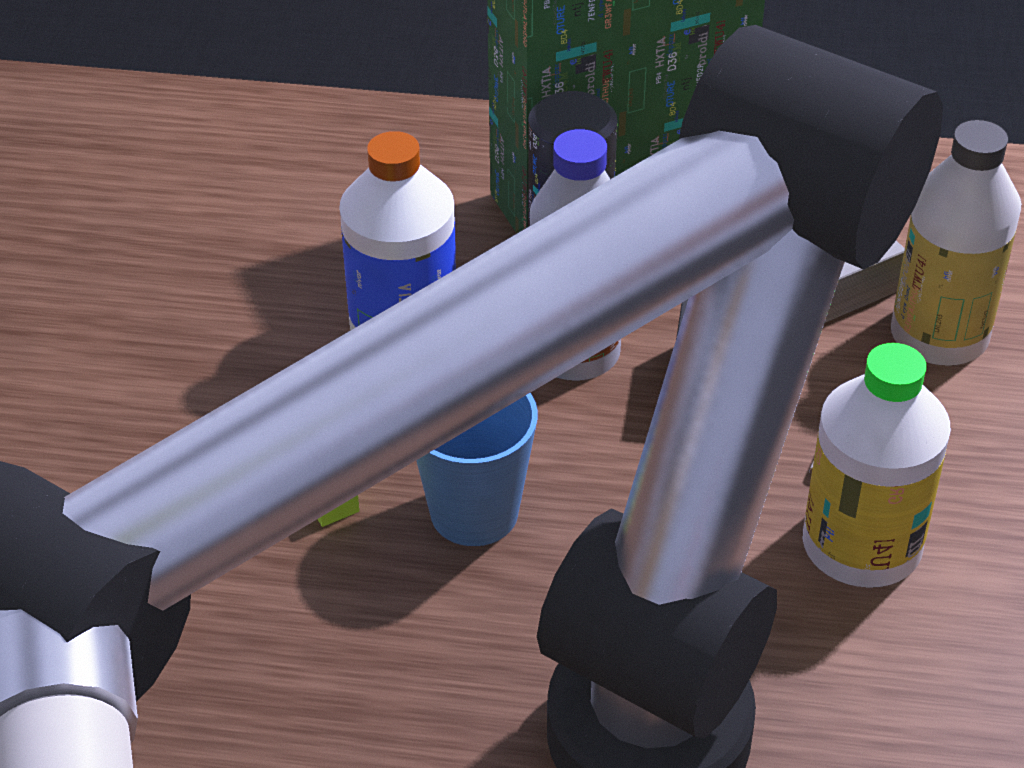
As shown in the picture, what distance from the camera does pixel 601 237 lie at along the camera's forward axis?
807mm

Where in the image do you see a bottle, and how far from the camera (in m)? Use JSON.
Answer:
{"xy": [876, 471], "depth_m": 1.015}

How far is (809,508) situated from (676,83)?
307 mm

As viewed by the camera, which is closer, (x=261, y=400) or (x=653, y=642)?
(x=261, y=400)

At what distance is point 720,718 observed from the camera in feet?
3.098

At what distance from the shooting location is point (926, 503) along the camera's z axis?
3.430 feet

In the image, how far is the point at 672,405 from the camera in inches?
34.71

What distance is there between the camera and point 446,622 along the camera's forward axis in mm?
1065

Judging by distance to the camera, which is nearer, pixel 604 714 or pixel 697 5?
pixel 604 714

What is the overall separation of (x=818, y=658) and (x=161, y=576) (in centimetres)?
40.8

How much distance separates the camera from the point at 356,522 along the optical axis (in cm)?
111.6

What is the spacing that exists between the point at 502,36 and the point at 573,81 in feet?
0.171

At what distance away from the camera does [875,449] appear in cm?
101.1

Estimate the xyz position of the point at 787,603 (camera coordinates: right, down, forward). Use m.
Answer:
(0.151, 0.120, 1.073)

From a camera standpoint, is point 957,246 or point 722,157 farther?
point 957,246

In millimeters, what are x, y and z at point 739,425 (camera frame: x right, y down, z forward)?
(101, 18, 868)

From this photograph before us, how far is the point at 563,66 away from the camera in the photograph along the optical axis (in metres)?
1.187

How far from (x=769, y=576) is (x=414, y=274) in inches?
10.77
